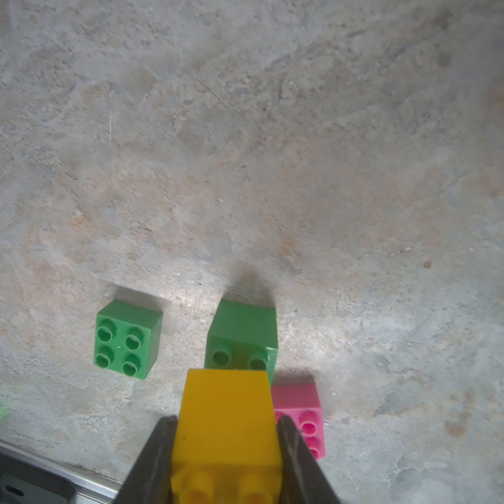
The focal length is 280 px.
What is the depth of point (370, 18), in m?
0.119
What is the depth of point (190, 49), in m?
0.133
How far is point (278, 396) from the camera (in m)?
0.166
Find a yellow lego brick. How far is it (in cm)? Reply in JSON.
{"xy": [225, 457], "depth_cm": 7.1}
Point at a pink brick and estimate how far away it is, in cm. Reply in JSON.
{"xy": [295, 400], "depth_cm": 16.1}
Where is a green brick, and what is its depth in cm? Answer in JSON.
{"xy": [127, 324], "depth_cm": 15.7}
